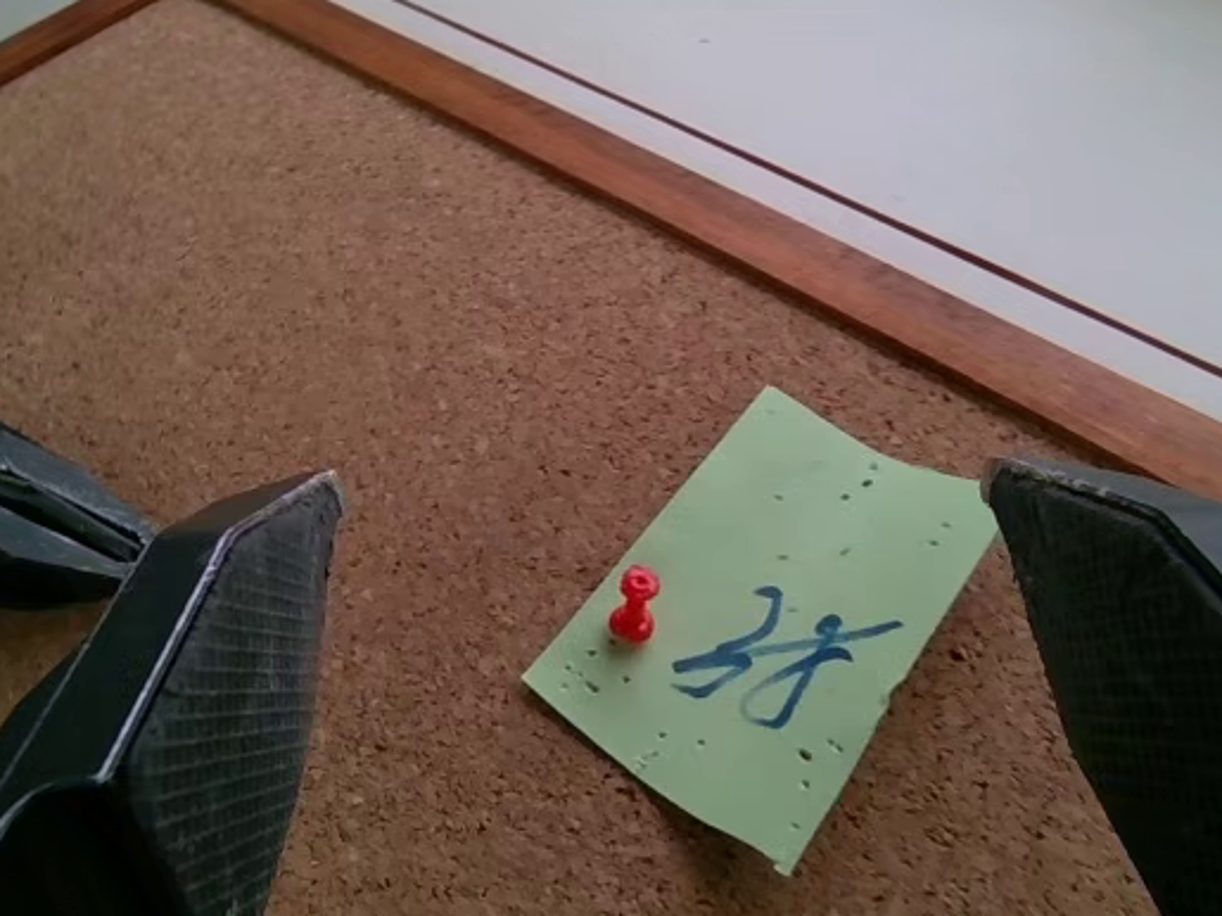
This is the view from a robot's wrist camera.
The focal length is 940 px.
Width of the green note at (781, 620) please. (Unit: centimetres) Approximately 4.8 centimeters.
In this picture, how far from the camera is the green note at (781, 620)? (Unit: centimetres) The depth is 15.3 centimeters.
